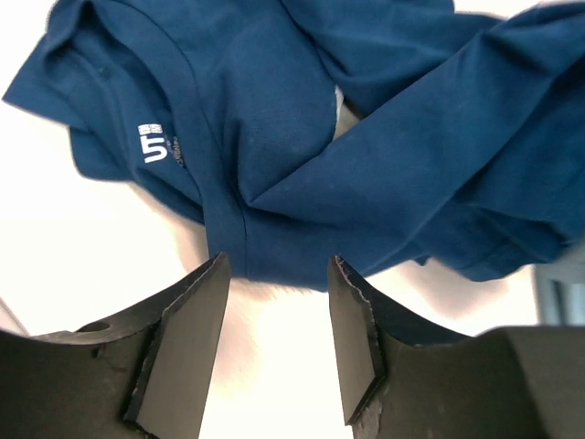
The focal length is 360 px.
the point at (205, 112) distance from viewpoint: 7.7 in
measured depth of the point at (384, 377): 2.6 in
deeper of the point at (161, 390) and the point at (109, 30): the point at (109, 30)
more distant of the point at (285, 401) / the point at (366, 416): the point at (285, 401)
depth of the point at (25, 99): 8.5 in
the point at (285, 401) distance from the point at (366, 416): 6.0 in
